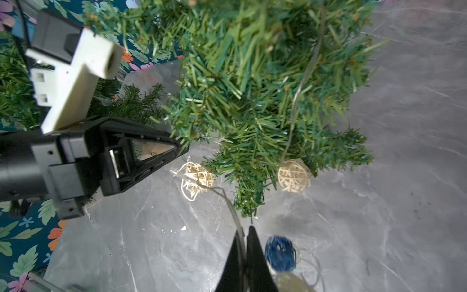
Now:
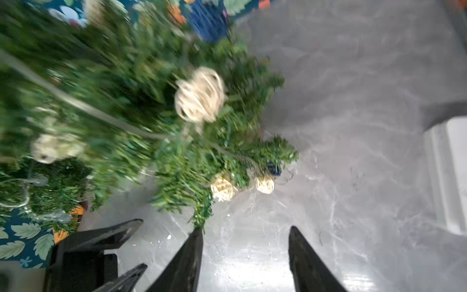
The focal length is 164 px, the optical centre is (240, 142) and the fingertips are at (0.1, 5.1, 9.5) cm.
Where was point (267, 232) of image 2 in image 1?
[300, 246]
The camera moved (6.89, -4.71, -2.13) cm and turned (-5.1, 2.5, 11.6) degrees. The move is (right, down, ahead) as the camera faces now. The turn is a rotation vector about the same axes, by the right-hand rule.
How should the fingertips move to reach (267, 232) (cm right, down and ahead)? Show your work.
In image 1: (300, 246)
Lens distortion: small
Corrected for the turn = (300, 246) rotated by (5.1, -2.5, -11.6) degrees = (306, 213)
Shift in x = 306 - 267 = 39 px
Pixels from centre = 306 - 240 = 66 px
Depth = (focal length × move right - pixels from centre × move ahead) / shift = (164 × 6.89 - 66 × (-2.13)) / 39 = (1129.96 - (-140.58)) / 39 = 1270.54 / 39 = 32.6 cm
Right of the camera ≈ 5.2 cm
Down from the camera ≈ 16.9 cm
From the fingertips = (right, down, depth) - fingertips = (5.2, 16.9, 32.6) - (0.1, 5.1, 9.5) = (5.1, 11.8, 23.1) cm
Between the fingers? no
